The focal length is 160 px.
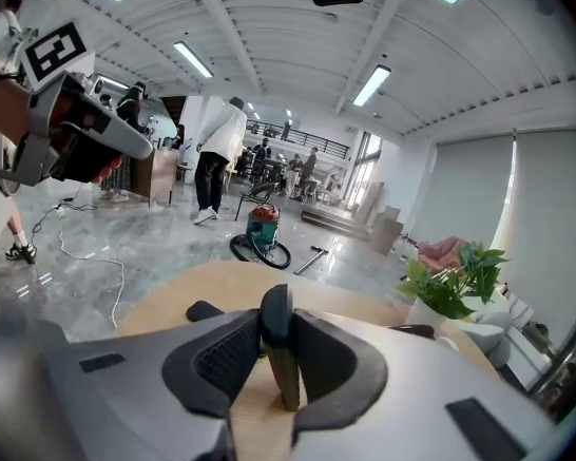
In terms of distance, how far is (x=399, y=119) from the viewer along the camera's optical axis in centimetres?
273.1

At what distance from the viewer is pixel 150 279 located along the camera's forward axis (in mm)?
734

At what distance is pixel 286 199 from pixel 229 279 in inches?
153.15

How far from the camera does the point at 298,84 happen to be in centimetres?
271.6

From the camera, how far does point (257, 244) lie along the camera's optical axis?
1488 mm

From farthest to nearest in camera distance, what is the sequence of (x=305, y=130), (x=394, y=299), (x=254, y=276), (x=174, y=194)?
(x=305, y=130)
(x=174, y=194)
(x=394, y=299)
(x=254, y=276)

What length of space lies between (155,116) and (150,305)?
7320 mm

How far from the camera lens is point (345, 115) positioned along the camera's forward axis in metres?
3.257

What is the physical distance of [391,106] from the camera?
2.384m

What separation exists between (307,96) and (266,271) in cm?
424.8

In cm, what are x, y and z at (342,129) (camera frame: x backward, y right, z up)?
(-457.4, 179.9, 326.6)

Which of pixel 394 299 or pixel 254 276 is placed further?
pixel 394 299

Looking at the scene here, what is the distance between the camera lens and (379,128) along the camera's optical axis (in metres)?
3.280

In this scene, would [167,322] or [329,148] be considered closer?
[167,322]

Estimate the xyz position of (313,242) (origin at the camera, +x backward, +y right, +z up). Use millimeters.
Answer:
(-2372, 387, -174)

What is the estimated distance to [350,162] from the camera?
15.872ft

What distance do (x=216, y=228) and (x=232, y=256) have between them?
625 mm
